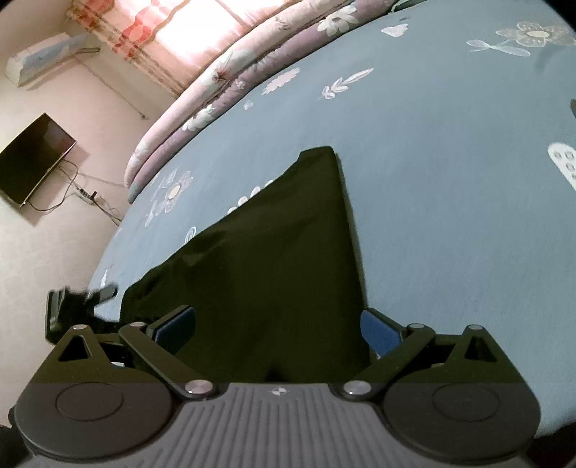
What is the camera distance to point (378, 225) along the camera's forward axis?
8.64 inches

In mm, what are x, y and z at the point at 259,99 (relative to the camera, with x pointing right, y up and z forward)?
(-71, 465, 741)

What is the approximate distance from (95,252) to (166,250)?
1487 millimetres

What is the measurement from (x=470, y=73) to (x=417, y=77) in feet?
0.282

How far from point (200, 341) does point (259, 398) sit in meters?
0.195

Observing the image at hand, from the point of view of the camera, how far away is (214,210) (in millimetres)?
458

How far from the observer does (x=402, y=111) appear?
27.6cm

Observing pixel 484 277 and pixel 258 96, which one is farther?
pixel 258 96

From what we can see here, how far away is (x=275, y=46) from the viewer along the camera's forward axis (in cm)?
78.8

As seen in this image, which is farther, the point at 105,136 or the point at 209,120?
the point at 105,136

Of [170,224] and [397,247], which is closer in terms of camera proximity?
[397,247]

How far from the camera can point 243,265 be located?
26.2 cm

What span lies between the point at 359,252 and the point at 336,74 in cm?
46.4

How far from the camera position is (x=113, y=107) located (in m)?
1.908

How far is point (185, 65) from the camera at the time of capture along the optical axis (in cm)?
201.2

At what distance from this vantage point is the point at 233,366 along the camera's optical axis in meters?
0.193

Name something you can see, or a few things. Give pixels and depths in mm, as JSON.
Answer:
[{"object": "blue bed", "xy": [450, 216], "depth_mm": 176}]

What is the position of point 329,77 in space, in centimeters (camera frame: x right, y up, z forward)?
(10.3, 37.3, 49.3)
